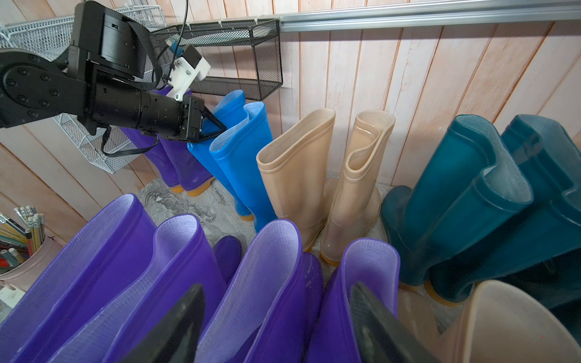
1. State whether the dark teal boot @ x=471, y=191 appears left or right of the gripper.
right
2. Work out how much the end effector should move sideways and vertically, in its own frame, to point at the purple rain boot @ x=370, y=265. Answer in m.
right: 0.076m, then down: 0.049m
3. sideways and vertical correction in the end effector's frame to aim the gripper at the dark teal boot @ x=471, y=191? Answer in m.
right: 0.214m, then down: 0.025m
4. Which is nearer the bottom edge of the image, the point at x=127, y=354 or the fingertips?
the point at x=127, y=354
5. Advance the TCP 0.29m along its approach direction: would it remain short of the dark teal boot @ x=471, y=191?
nope
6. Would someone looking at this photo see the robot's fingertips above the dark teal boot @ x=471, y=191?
nope
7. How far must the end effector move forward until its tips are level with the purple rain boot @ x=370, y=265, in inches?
2.4in
